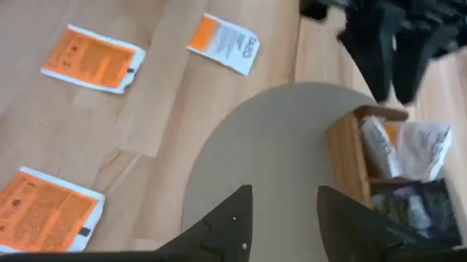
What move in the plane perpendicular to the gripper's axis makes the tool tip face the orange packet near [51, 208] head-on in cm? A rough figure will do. left 19 cm, then down 7 cm
